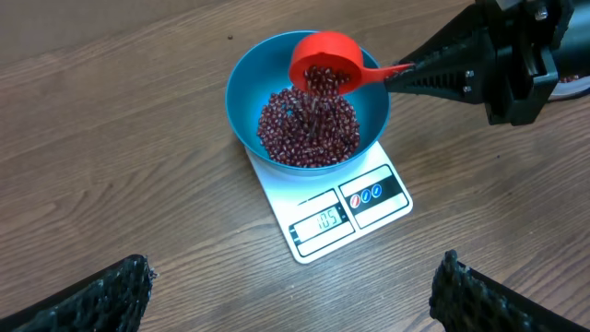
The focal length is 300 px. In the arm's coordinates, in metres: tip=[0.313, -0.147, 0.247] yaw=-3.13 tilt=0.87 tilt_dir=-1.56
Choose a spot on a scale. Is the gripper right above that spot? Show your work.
Scale: pixel (350, 205)
Where the gripper would land: (293, 291)
Offset right in the picture ~ 0.064 m
Offset up in the picture ~ 0.092 m
Picture right, in the arm's axes = (cos(yaw), sin(yaw)) = (cos(-3.13), sin(-3.13)) = (-1.000, -0.012)
Picture up, in the arm's axes = (-sin(yaw), cos(yaw)) = (0.012, -1.000)
Move = offset right * picture right + offset up * picture up = 0.064 * (-1.000, -0.012) + 0.092 * (0.012, -1.000) = (-0.063, -0.093) m
Target = tip + move = (0.313, -0.147) + (-0.063, -0.093) = (0.250, -0.240) m
Distance to move = sqrt((-0.063)**2 + (-0.093)**2) = 0.112 m
Lined up (within 0.02 m)? 0.112 >= 0.02, so no
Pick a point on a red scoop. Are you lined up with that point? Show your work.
Red scoop: pixel (324, 63)
Where the gripper would land: (293, 291)
Offset right in the picture ~ 0.023 m
Offset up in the picture ~ 0.166 m
Picture right, in the arm's axes = (cos(yaw), sin(yaw)) = (cos(-3.13), sin(-3.13)) = (-1.000, -0.012)
Picture up, in the arm's axes = (-sin(yaw), cos(yaw)) = (0.012, -1.000)
Move = offset right * picture right + offset up * picture up = 0.023 * (-1.000, -0.012) + 0.166 * (0.012, -1.000) = (-0.021, -0.166) m
Target = tip + move = (0.313, -0.147) + (-0.021, -0.166) = (0.292, -0.313) m
Distance to move = sqrt((-0.021)**2 + (-0.166)**2) = 0.167 m
Lined up (within 0.02 m)? 0.167 >= 0.02, so no
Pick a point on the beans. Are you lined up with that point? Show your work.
Beans: pixel (304, 138)
Where the gripper would land: (293, 291)
Offset right in the picture ~ 0.010 m
Offset up in the picture ~ 0.161 m
Picture right, in the arm's axes = (cos(yaw), sin(yaw)) = (cos(-3.13), sin(-3.13)) = (-1.000, -0.012)
Picture up, in the arm's axes = (-sin(yaw), cos(yaw)) = (0.012, -1.000)
Move = offset right * picture right + offset up * picture up = 0.010 * (-1.000, -0.012) + 0.161 * (0.012, -1.000) = (-0.008, -0.161) m
Target = tip + move = (0.313, -0.147) + (-0.008, -0.161) = (0.305, -0.308) m
Distance to move = sqrt((-0.008)**2 + (-0.161)**2) = 0.161 m
Lined up (within 0.02 m)? 0.161 >= 0.02, so no
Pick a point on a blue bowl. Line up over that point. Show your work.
Blue bowl: pixel (245, 110)
Where the gripper would land: (293, 291)
Offset right in the picture ~ -0.057 m
Offset up in the picture ~ 0.188 m
Picture right, in the arm's axes = (cos(yaw), sin(yaw)) = (cos(-3.13), sin(-3.13)) = (-1.000, -0.012)
Picture up, in the arm's axes = (-sin(yaw), cos(yaw)) = (0.012, -1.000)
Move = offset right * picture right + offset up * picture up = -0.057 * (-1.000, -0.012) + 0.188 * (0.012, -1.000) = (0.059, -0.187) m
Target = tip + move = (0.313, -0.147) + (0.059, -0.187) = (0.372, -0.334) m
Distance to move = sqrt(0.059**2 + (-0.187)**2) = 0.196 m
Lined up already (within 0.02 m)? 0.196 >= 0.02, so no
